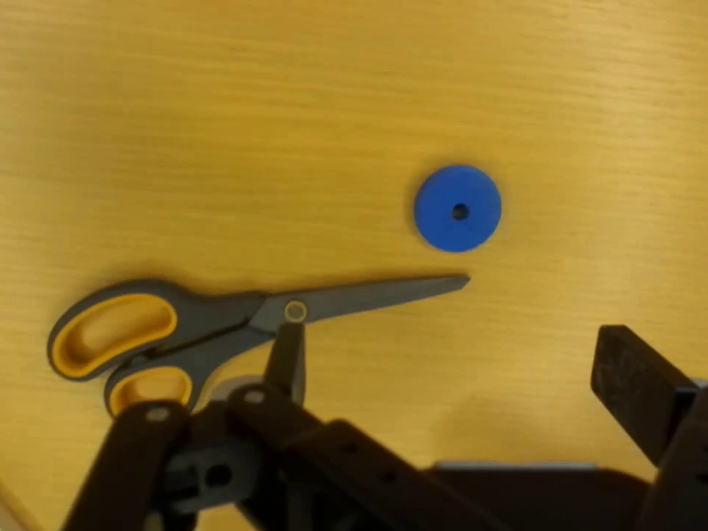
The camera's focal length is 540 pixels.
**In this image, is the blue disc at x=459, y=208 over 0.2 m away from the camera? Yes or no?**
yes

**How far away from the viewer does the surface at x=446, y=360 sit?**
0.269 m

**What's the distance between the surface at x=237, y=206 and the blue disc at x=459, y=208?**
0.099 m

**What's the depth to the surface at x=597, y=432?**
0.285 m

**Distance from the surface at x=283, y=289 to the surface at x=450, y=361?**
0.090 m

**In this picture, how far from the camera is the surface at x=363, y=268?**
0.253 m

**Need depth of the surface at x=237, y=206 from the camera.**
0.242 m

